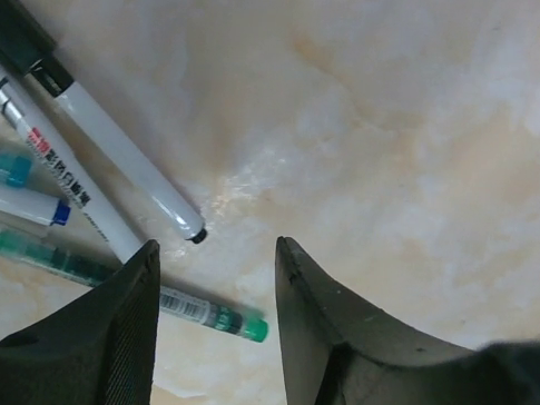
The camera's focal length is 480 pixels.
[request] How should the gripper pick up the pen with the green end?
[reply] Close the jaws gently across its narrow barrel, near the middle, so that it doesn't roll or slip.
[request] Not the pixel distance, the real one: how far is the black cap at column 10, row 27 from the green-tipped pen at column 208, row 310? I need it in metres.
[reply] ~0.123 m.
[request] How far is the green-tipped pen at column 208, row 310 from where the picture was taken? I need it in metres.
[reply] ~0.191 m.
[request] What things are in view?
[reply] Pens or markers, a marbled surface, gripper fingers
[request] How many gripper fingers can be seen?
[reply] Two gripper fingers can be seen.
